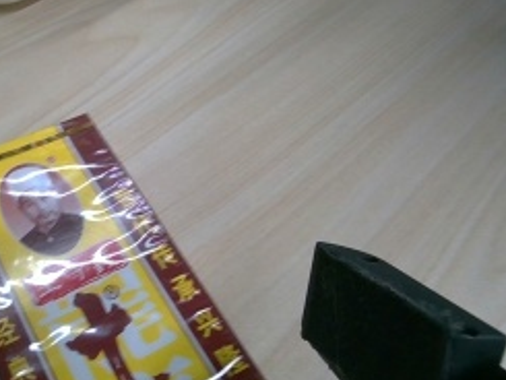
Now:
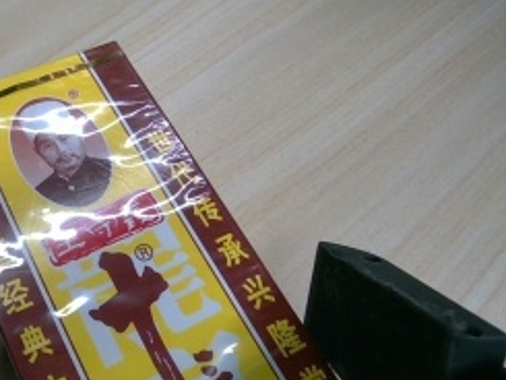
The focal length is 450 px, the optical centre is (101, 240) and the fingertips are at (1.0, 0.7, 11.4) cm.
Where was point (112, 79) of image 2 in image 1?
[84, 146]
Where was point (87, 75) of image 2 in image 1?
[64, 143]
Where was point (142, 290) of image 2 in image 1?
[110, 324]
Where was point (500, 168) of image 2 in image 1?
[421, 209]
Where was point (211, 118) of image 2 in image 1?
[172, 174]
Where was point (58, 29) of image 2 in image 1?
[40, 99]
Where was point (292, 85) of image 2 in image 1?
[242, 142]
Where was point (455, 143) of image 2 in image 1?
[383, 188]
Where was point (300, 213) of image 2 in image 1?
[251, 253]
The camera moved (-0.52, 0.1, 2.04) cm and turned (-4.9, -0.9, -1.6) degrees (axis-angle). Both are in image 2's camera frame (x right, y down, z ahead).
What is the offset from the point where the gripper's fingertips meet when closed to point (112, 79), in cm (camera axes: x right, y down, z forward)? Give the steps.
In image 1: (84, 146)
Lens distortion: small
Corrected for the turn = (84, 146) rotated by (4.9, 0.9, 1.6) degrees = (94, 105)
Shift in y = 105 - 79 = 26 px
Pixels from centre = 105 - 240 = -135 px
Depth = (focal length * move down - pixels from centre * move ahead) / shift = (450 * 0.1 - (-135) * 2.04) / 26 = (45 - (-275.4)) / 26 = 320.4 / 26 = 12.3 cm
Right of the camera = (x - centre x) * depth / focal length = (112 - 101) * 12.3 / 450 = 0.3 cm
Down from the camera = (y - centre y) * depth / focal length = (79 - 240) * 12.3 / 450 = -4.4 cm
From the fingertips = (right, down, depth) - fingertips = (0.3, -4.4, 12.3) - (1.0, 0.7, 11.4) = (-0.7, -5.1, 0.9) cm
Between the fingers? no
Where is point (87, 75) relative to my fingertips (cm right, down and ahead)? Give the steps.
In image 1: (64, 143)
Lens distortion: small
Corrected for the turn = (64, 143) rotated by (4.9, 0.9, 1.6) degrees = (74, 101)
Shift in y = 101 - 75 = 26 px
Pixels from centre = 101 - 240 = -139 px
Depth = (focal length * move down - pixels from centre * move ahead) / shift = (450 * 0.1 - (-139) * 2.04) / 26 = (45 - (-283.56)) / 26 = 328.56 / 26 = 12.6 cm
Right of the camera = (x - centre x) * depth / focal length = (87 - 101) * 12.6 / 450 = -0.4 cm
Down from the camera = (y - centre y) * depth / focal length = (75 - 240) * 12.6 / 450 = -4.6 cm
From the fingertips = (right, down, depth) - fingertips = (-0.4, -4.6, 12.6) - (1.0, 0.7, 11.4) = (-1.4, -5.3, 1.2) cm
Between the fingers? no
